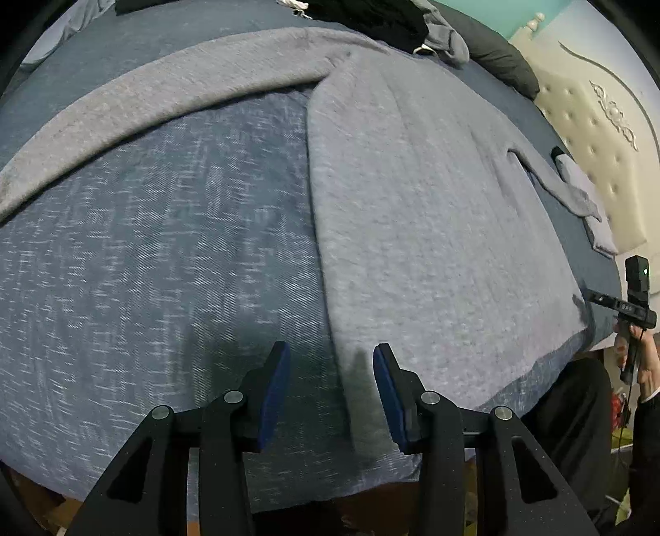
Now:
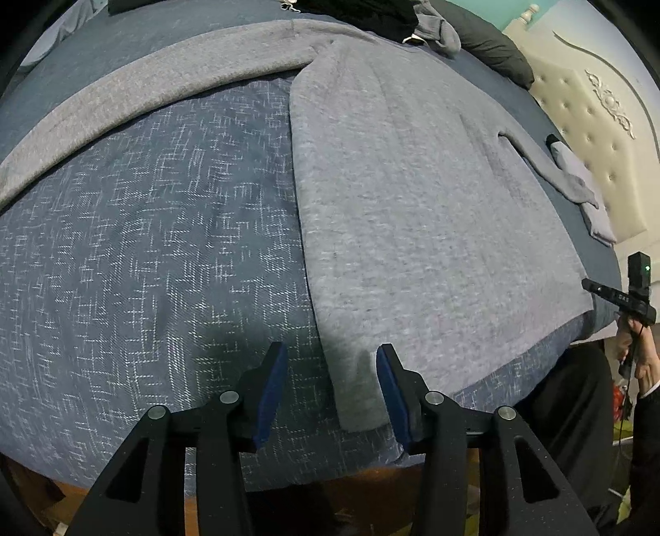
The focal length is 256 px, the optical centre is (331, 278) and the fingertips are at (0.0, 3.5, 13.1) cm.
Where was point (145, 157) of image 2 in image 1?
[160, 173]
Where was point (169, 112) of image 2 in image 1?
[183, 124]
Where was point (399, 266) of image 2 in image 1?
[409, 295]
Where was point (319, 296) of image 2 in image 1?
[336, 328]
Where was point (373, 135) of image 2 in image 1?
[389, 154]
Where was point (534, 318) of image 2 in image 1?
[537, 340]
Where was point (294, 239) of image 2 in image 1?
[317, 267]
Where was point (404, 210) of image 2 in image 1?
[418, 235]
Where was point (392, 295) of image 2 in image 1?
[400, 325]
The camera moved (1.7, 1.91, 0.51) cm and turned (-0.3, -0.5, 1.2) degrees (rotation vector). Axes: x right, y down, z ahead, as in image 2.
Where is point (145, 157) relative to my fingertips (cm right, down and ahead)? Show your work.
In image 1: (160, 173)
Lens distortion: too large to triangulate
Depth ≈ 15.2 cm
Right of the camera ≈ -15.4 cm
Down from the camera ≈ -10.0 cm
Offset = (right, down, depth) - fingertips = (-15.4, -10.0, 15.2) - (0.0, 3.5, 13.1) = (-15.4, -13.5, 2.1) cm
Would closing now pinch that exact spot? no
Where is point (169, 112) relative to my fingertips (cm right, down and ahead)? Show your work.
In image 1: (183, 124)
Lens distortion: too large to triangulate
Depth ≈ 17.1 cm
Right of the camera ≈ -15.7 cm
Down from the camera ≈ -16.1 cm
Offset = (right, down, depth) - fingertips = (-15.7, -16.1, 17.1) - (0.0, 3.5, 13.1) = (-15.7, -19.6, 4.0) cm
Would closing now pinch that exact spot? no
